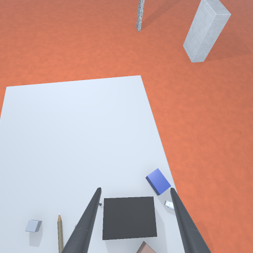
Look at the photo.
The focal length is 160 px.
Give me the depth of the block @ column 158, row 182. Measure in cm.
It's about 43.8 centimeters away.
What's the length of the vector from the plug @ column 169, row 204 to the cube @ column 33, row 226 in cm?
Approximately 34.3 centimeters.
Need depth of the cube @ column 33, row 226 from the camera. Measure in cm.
Around 38.5 centimeters.
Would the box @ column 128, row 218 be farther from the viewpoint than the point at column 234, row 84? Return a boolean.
False
